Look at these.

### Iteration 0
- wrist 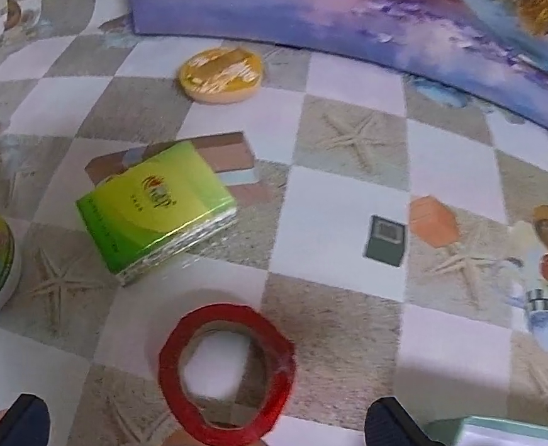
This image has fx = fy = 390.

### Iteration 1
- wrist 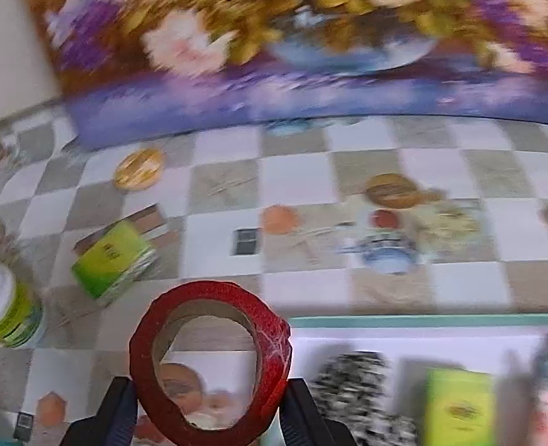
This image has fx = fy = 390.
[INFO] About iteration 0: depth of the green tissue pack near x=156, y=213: 0.161 m
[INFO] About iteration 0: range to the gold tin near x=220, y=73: 0.220 m
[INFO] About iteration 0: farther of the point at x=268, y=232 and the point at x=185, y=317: the point at x=268, y=232
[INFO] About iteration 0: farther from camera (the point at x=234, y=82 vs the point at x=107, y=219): the point at x=234, y=82
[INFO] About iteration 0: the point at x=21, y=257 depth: 0.167 m
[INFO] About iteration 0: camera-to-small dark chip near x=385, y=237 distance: 0.189 m
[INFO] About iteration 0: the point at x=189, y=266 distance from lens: 0.174 m
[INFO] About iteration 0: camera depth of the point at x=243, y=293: 0.169 m
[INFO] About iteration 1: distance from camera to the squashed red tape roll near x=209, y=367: 0.253 m
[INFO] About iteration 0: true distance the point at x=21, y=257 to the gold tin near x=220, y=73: 0.154 m
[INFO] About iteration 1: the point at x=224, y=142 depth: 0.385 m
